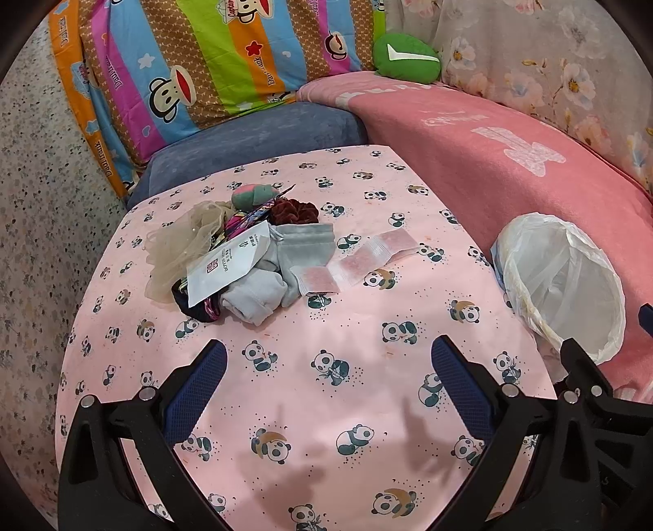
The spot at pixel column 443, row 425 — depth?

That's 167 millimetres.

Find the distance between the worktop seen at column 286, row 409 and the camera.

The worktop seen at column 286, row 409 sits about 194 millimetres away.

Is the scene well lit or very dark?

Well lit

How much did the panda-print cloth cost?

The photo can't show what the cloth cost.

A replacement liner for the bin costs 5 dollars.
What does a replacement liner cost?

5 dollars

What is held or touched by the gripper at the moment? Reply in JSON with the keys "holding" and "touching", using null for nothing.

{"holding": null, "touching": null}

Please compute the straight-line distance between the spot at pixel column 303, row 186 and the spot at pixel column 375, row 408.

Close to 357 millimetres.

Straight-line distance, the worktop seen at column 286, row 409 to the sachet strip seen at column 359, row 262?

Around 175 millimetres, point to point.

